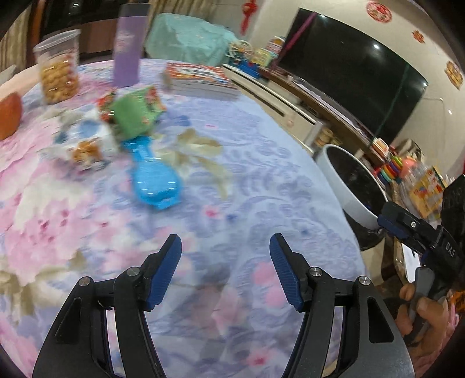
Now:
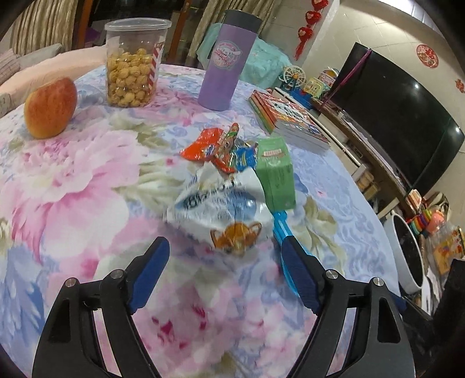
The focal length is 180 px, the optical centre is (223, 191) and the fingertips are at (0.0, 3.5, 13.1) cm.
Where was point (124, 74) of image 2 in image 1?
[51, 78]
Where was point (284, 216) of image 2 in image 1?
[146, 142]
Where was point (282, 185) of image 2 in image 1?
[127, 113]
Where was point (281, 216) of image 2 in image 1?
[142, 141]
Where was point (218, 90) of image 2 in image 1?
[124, 70]
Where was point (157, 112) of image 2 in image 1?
[77, 99]
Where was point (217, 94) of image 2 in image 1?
[125, 74]
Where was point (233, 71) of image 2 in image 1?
[131, 51]
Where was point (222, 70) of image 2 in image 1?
[123, 54]
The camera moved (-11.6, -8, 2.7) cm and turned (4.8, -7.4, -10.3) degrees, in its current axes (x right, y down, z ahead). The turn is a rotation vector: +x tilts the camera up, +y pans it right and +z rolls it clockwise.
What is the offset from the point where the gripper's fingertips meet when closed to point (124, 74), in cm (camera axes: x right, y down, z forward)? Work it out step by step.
In image 1: (51, 78)
Lens distortion: too large to triangulate
Depth ~ 19.4 cm
Right of the camera ~ -14.7 cm
Down from the camera ~ -17.3 cm
From the fingertips = (right, down, depth) - fingertips = (-14.7, -17.3, 19.4) - (0.0, 3.5, 13.1) = (-14.7, -20.8, 6.3) cm
Would closing now pinch that exact spot? no
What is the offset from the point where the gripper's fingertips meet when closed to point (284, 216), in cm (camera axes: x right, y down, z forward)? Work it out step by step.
In image 1: (146, 142)
Lens distortion: too large to triangulate
Depth ~ 17.8 cm
Right of the camera ~ 6.3 cm
Down from the camera ~ 2.6 cm
From the fingertips = (right, down, depth) - fingertips = (6.3, 2.6, 17.8) - (0.0, 3.5, 13.1) = (6.3, -0.9, 4.7) cm
Would closing now pinch that exact spot? no
